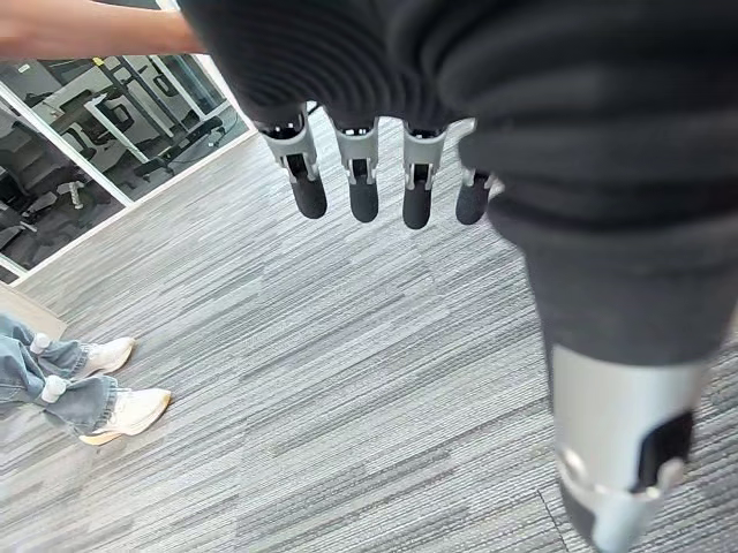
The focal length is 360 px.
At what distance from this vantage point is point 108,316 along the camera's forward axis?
1.285 meters

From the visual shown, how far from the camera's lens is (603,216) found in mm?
50

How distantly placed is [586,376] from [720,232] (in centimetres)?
2.9

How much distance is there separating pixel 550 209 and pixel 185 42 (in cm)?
45.2

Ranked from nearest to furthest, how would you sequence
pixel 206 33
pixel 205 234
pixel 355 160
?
pixel 206 33
pixel 355 160
pixel 205 234

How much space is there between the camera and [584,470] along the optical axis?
0.231 feet

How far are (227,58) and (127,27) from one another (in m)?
0.395

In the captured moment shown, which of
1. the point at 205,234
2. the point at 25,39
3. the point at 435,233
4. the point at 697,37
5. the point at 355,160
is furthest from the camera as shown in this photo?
the point at 205,234

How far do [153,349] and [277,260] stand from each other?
41.2cm

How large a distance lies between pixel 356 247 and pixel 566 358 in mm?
831

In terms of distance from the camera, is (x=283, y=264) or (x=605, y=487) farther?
(x=283, y=264)

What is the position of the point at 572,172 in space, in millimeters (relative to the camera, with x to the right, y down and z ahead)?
(27, -18, 51)

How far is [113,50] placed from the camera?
348mm

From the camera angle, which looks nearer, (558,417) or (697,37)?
(697,37)

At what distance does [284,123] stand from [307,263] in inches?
33.21

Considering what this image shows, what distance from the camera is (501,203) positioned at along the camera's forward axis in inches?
2.53

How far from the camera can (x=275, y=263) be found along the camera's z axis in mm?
1003

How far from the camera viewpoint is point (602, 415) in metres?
0.064

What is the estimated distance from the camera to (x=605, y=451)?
66mm

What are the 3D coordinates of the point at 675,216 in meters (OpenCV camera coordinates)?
(0.039, -0.011, 0.047)

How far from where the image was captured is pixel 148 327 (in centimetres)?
109.4

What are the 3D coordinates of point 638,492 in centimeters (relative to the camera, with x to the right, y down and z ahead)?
(4.8, 3.6, 6.6)

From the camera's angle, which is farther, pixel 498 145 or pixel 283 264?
pixel 283 264
